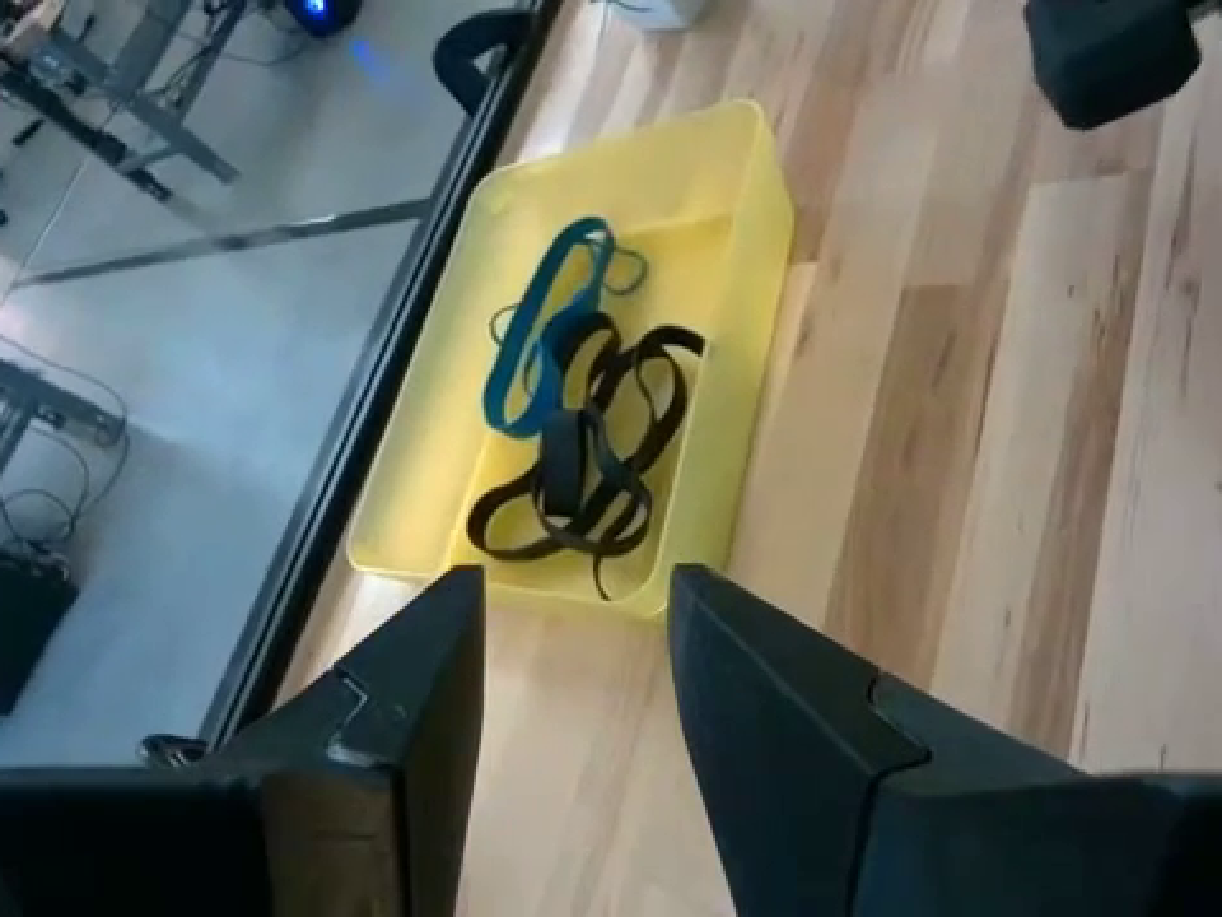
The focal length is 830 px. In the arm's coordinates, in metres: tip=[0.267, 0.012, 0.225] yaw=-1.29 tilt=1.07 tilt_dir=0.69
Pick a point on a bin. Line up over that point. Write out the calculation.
Bin: at (701, 243)
Where the gripper would land: (980, 850)
Offset right in the picture ≈ -0.052 m
Offset up in the picture ≈ 0.316 m
Picture right, in the arm's axes = (cos(yaw), sin(yaw)) = (cos(-1.29), sin(-1.29)) = (0.277, -0.961)
Picture up, in the arm's axes = (-sin(yaw), cos(yaw)) = (0.961, 0.277)
Move = offset right * picture right + offset up * picture up = -0.052 * (0.277, -0.961) + 0.316 * (0.961, 0.277) = (0.289, 0.138) m
Goal = tip + move = (0.267, 0.012) + (0.289, 0.138) = (0.556, 0.150) m
Distance to move = sqrt(0.289^2 + 0.138^2) = 0.320 m
Lined up already (within 0.02 m)? 0.320 >= 0.02, so no
